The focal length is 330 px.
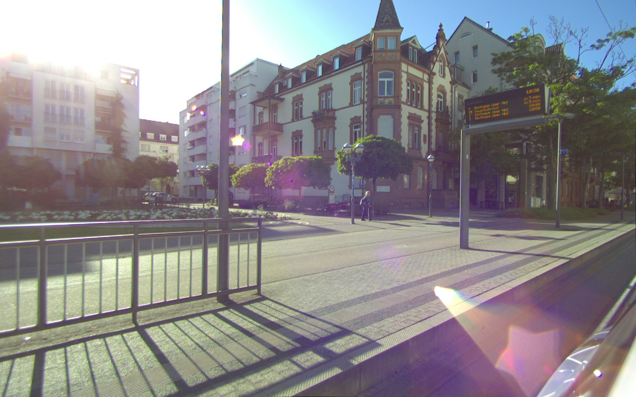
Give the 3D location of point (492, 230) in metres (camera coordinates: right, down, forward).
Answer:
(6.47, 1.26, 11.88)

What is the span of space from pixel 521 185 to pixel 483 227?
28.6 m

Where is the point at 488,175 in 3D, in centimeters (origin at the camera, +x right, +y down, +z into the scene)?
(1722, -185, 3234)

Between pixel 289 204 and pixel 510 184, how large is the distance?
31.6m

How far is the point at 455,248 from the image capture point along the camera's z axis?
771 cm

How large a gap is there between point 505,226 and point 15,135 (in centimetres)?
5010

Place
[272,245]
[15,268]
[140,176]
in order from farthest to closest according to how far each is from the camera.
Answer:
1. [140,176]
2. [272,245]
3. [15,268]

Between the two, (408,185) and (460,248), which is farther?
(408,185)

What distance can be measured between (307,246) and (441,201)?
26.8 m

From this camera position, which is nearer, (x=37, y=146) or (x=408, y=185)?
(x=408, y=185)

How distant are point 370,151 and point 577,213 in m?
14.5

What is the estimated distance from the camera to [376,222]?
650 inches

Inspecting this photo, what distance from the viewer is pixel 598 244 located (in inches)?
315

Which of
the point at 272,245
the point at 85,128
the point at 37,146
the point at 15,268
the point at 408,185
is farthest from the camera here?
the point at 85,128

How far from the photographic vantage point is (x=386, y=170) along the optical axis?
21322 millimetres

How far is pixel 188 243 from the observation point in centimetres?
964

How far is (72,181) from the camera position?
144ft

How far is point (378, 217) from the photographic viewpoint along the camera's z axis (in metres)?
19.7

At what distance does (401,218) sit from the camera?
18820mm

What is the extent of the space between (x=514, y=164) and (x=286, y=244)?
2978cm

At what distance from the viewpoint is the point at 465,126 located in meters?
7.86

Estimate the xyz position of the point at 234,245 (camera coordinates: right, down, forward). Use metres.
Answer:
(-2.29, 1.41, 9.44)

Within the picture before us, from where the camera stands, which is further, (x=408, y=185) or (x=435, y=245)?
(x=408, y=185)
